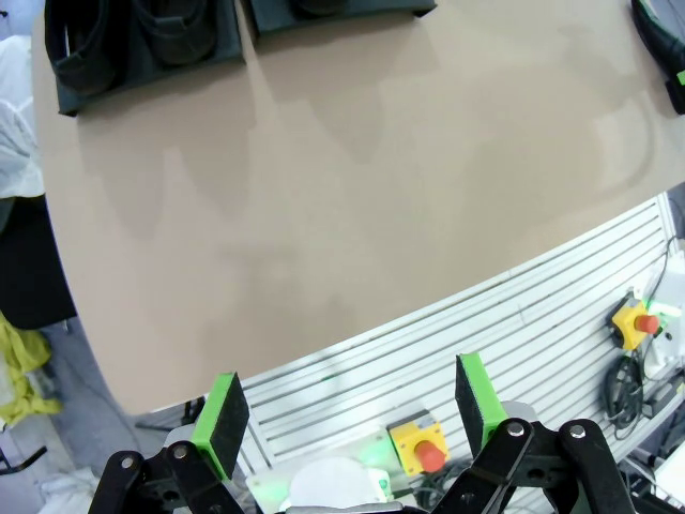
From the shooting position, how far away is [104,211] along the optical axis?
38.4cm

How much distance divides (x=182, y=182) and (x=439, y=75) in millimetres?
340

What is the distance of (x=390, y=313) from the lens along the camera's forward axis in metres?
0.440

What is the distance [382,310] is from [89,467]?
1.544m

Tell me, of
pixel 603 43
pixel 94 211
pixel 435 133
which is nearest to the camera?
pixel 94 211

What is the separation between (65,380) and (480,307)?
4.834 feet

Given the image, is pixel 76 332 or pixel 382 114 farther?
pixel 76 332

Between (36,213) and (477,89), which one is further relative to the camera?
(36,213)

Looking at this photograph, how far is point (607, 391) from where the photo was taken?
0.637m

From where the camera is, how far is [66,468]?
1179mm

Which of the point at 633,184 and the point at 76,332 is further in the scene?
the point at 76,332

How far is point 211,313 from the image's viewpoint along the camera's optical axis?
40.8cm

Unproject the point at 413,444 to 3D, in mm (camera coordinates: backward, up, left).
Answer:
(-533, -269, -103)

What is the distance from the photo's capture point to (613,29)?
0.506 metres

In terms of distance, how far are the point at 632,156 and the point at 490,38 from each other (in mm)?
313

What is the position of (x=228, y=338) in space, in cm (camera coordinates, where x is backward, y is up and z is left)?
(-41.1, -8.2, 12.9)

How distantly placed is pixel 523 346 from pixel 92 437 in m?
1.536

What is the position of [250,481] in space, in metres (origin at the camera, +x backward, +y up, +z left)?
(-0.545, -0.348, 0.151)

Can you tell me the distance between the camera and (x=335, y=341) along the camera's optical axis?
43.0 centimetres

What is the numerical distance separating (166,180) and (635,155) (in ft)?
2.321

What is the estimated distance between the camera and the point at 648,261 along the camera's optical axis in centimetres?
67.8

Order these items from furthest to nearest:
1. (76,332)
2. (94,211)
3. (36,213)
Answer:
(76,332) → (36,213) → (94,211)

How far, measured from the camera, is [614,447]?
662 millimetres
